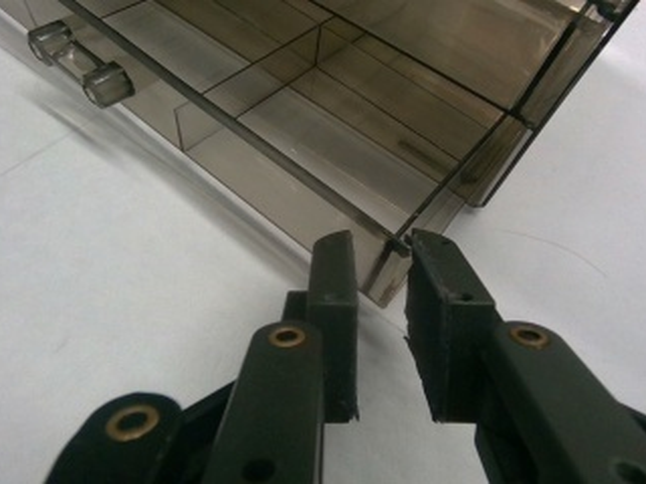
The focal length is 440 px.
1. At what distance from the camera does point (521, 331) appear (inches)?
2.7 inches
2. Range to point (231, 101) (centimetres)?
16.1 centimetres
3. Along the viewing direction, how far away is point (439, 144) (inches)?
6.4 inches
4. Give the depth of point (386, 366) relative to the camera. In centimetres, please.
12.0 centimetres
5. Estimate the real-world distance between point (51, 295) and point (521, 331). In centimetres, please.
11.5 centimetres
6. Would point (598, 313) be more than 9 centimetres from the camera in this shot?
yep
